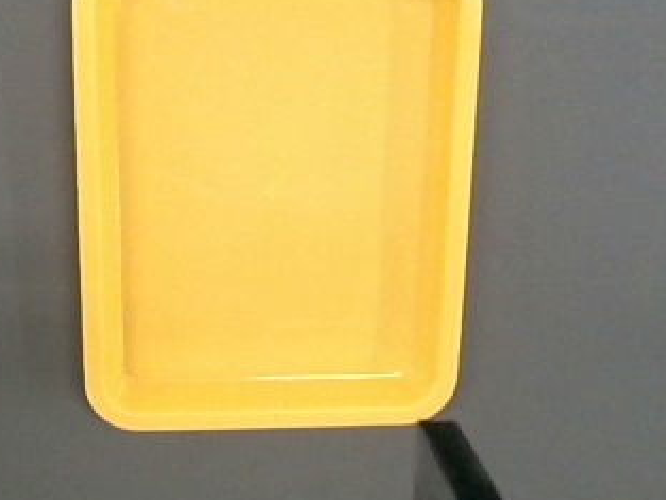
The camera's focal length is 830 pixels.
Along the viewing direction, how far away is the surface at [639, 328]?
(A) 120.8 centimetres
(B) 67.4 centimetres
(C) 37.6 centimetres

B

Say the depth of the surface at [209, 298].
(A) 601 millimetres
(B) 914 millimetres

A

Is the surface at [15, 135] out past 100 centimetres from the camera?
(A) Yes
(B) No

B

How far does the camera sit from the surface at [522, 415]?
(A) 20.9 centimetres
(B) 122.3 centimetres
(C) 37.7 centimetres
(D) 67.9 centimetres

D

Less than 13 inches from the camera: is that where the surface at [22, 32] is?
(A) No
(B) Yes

A

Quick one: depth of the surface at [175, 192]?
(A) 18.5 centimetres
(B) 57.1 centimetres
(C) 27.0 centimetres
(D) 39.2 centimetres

B

